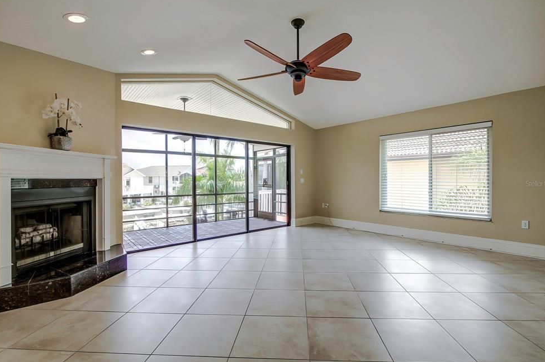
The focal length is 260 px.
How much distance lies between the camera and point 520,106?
4.09 m

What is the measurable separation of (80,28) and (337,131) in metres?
5.29

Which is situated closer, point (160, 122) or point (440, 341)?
point (440, 341)

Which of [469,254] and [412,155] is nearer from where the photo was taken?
[469,254]

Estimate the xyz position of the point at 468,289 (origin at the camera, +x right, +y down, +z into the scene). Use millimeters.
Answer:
(2147, 1197, 2854)

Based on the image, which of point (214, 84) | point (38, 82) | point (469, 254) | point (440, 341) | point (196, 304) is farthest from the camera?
point (214, 84)

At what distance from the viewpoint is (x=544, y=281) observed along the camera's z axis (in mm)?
3051

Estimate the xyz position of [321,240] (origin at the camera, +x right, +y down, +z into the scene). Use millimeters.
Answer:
(975, 1177, 5154)

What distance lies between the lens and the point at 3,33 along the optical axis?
2708 millimetres

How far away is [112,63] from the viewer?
3.64 metres

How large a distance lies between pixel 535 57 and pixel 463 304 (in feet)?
11.0

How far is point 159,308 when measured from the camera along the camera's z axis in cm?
246

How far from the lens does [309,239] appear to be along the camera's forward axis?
5.27 meters

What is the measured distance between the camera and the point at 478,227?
449 centimetres

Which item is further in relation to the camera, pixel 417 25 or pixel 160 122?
pixel 160 122

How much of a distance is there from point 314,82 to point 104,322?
14.8ft

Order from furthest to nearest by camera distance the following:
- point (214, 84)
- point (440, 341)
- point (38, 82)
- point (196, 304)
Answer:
1. point (214, 84)
2. point (38, 82)
3. point (196, 304)
4. point (440, 341)

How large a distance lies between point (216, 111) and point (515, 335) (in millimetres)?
5098

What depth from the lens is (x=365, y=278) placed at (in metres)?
3.18

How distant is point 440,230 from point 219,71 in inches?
200

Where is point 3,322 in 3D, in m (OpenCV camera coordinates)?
(-2.34, 1.23, 2.23)

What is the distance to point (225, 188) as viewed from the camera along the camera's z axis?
5548 millimetres

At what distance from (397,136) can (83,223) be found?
18.9 feet
